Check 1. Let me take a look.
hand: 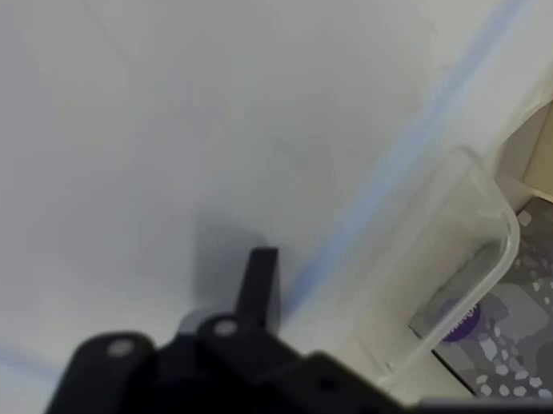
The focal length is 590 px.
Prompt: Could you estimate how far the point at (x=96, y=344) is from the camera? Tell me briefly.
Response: That's 109 mm.

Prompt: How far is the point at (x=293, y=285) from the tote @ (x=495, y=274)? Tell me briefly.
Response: Estimated: 81 mm.

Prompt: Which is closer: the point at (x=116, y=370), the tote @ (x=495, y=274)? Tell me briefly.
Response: the point at (x=116, y=370)

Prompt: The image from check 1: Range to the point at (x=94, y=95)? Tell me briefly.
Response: 146 mm from the camera.

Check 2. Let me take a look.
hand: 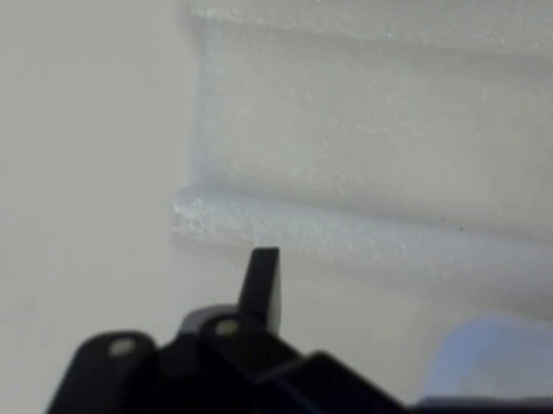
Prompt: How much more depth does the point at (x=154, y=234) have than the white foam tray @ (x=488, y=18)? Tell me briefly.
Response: Close to 50 mm.

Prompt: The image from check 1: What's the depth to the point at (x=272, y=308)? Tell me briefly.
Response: Somewhere near 134 mm.

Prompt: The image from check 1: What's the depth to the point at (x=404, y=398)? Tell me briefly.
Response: The depth is 364 mm.

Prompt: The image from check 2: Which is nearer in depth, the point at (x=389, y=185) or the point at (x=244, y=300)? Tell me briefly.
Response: Going with the point at (x=244, y=300).

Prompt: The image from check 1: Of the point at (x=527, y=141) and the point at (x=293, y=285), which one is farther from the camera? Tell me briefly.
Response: My answer is the point at (x=527, y=141).

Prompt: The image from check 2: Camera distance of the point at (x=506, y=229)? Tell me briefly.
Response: Roughly 250 mm from the viewpoint.

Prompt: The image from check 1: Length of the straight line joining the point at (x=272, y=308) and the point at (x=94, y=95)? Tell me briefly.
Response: It's about 67 mm.

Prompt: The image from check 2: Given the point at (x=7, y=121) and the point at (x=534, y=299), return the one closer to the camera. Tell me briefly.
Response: The point at (x=534, y=299) is closer.

